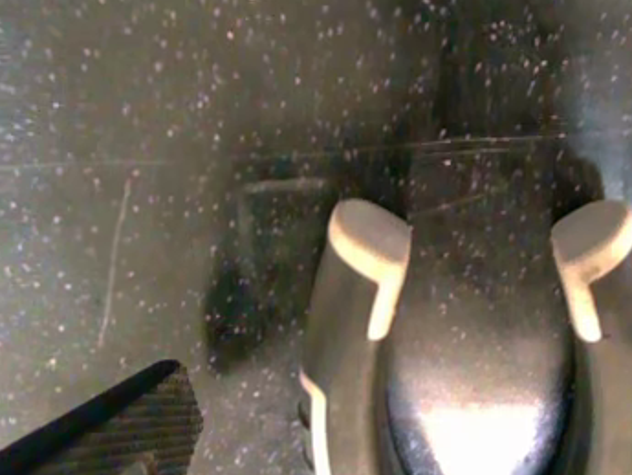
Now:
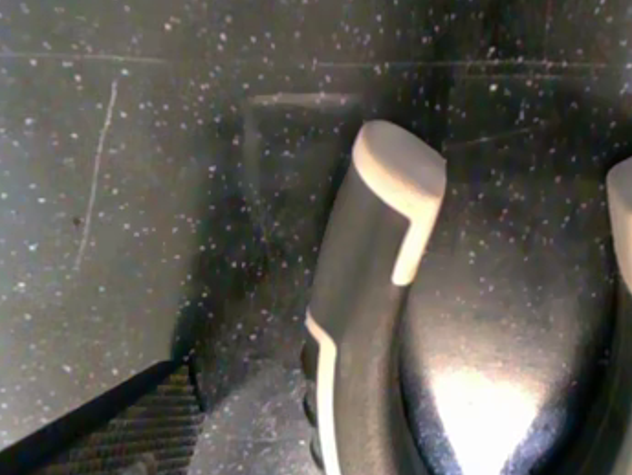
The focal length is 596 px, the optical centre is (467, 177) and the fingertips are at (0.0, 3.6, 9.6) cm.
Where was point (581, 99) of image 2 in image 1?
[524, 167]
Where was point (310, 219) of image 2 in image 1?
[300, 286]
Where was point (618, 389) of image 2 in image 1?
[581, 421]
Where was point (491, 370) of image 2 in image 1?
[471, 409]
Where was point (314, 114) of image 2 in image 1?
[297, 196]
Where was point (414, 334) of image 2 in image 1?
[398, 381]
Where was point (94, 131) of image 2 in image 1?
[111, 224]
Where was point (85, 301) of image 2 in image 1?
[108, 372]
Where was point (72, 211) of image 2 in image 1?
[94, 294]
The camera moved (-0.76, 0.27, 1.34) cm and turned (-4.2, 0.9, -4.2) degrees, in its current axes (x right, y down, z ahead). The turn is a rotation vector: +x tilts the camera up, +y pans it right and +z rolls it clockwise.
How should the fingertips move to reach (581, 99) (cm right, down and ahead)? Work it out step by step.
Match in image 1: (524, 167)
Lens distortion: small
With the camera's turn undone = (524, 167) rotated by (4.2, -0.9, 4.2) degrees = (517, 127)
Shift in x = 517 - 581 = -64 px
Pixels from centre = 517 - 467 = 50 px
Depth = (focal length * move right - pixels from centre * move ahead) / shift = (596 * (-0.76) - 50 * 1.34) / (-64) = (-452.96 - 67) / (-64) = -519.96 / (-64) = 8.1 cm
Right of the camera = (x - centre x) * depth / focal length = (581 - 467) * 8.1 / 596 = 1.5 cm
Down from the camera = (y - centre y) * depth / focal length = (99 - 177) * 8.1 / 596 = -1.1 cm
From the fingertips = (right, down, depth) - fingertips = (1.5, -1.1, 8.1) - (0.0, 3.6, 9.6) = (1.5, -4.7, -1.5) cm
Would closing now pinch that exact spot? no
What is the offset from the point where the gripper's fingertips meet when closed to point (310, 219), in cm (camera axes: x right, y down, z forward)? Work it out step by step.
Match in image 1: (300, 286)
Lens distortion: small
With the camera's turn undone = (300, 286) rotated by (4.2, -0.9, 4.2) degrees = (286, 229)
Shift in x = 286 - 310 = -24 px
Pixels from centre = 286 - 467 = -181 px
Depth = (focal length * move right - pixels from centre * move ahead) / shift = (596 * (-0.76) - (-181) * 1.34) / (-24) = (-452.96 - (-242.54)) / (-24) = -210.42 / (-24) = 8.8 cm
Right of the camera = (x - centre x) * depth / focal length = (310 - 467) * 8.8 / 596 = -2.3 cm
Down from the camera = (y - centre y) * depth / focal length = (219 - 177) * 8.8 / 596 = 0.6 cm
From the fingertips = (right, down, depth) - fingertips = (-2.3, 0.6, 8.8) - (0.0, 3.6, 9.6) = (-2.3, -3.0, -0.8) cm
Would closing now pinch that exact spot? no
